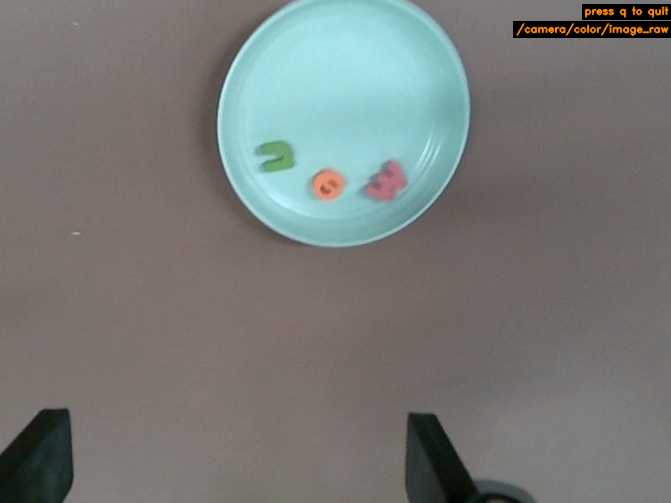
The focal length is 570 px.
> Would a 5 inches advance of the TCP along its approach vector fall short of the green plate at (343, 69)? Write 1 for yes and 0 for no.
1
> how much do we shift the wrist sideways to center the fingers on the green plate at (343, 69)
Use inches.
Right 2.4 inches.
